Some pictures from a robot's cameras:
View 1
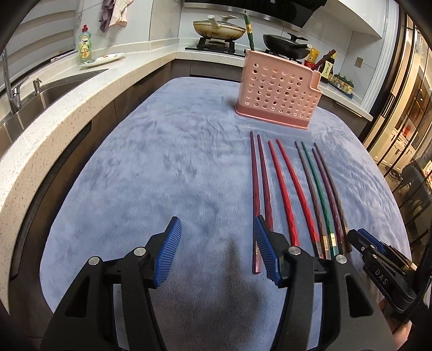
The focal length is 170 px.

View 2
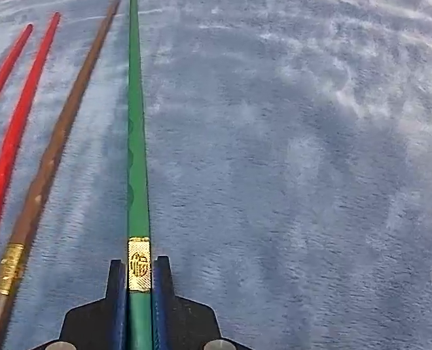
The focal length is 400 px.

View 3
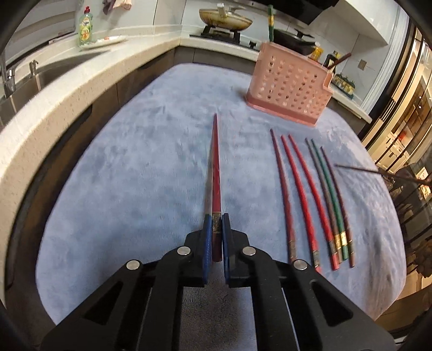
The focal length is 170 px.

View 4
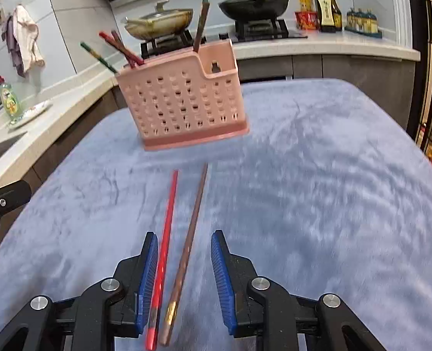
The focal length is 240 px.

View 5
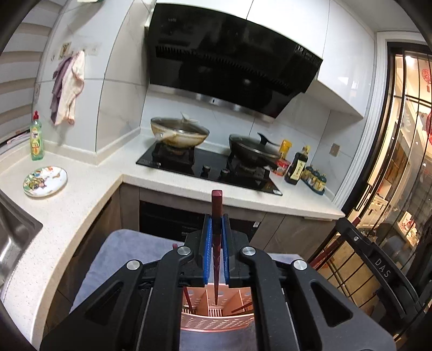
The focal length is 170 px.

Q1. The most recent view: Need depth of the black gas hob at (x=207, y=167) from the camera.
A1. 0.78 metres

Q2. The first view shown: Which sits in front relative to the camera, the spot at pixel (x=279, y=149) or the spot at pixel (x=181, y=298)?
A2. The spot at pixel (x=181, y=298)

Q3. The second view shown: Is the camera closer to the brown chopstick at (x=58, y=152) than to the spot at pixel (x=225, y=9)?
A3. Yes

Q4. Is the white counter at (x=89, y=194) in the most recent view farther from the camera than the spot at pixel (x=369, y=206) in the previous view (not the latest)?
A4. Yes

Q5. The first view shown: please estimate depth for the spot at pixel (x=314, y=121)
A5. 0.40 metres

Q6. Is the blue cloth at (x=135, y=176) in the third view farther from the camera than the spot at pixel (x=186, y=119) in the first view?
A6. No

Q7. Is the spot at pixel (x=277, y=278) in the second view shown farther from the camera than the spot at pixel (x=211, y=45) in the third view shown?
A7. No

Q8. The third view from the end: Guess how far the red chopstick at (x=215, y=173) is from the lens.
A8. 0.18 metres

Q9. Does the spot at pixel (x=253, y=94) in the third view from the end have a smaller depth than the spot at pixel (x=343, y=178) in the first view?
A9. No

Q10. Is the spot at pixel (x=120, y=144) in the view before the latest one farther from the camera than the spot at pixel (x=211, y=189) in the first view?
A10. Yes

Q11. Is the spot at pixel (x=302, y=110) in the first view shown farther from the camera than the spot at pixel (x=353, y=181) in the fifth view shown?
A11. No

